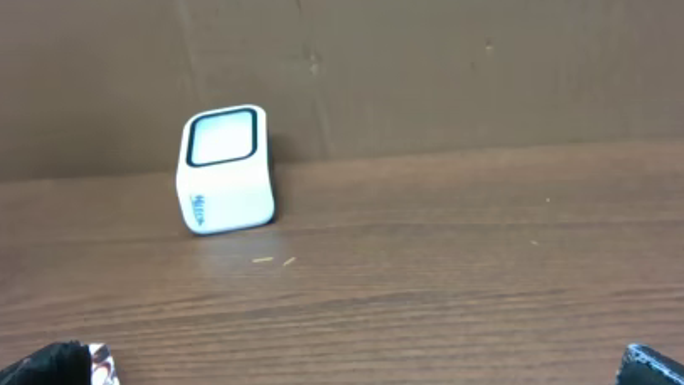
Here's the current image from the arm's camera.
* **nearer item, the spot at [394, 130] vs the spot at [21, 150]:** spot at [394, 130]
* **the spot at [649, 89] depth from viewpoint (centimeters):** 55.7
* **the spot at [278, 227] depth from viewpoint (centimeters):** 53.5
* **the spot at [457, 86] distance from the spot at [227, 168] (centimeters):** 26.5
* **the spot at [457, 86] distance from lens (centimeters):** 59.5
